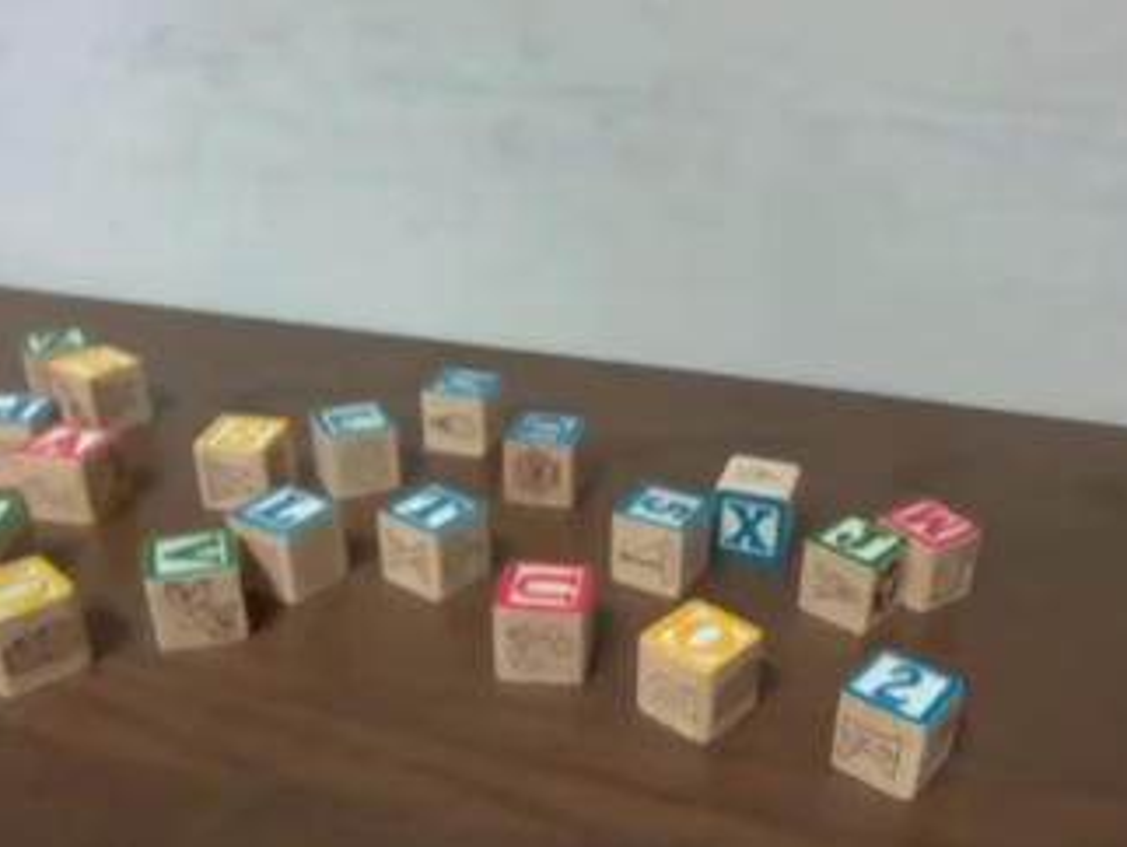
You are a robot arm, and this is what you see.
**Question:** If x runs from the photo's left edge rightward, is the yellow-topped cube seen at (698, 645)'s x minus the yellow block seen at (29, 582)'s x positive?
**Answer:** Yes

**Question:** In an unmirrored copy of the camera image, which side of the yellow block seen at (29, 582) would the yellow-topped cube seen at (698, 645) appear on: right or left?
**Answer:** Right

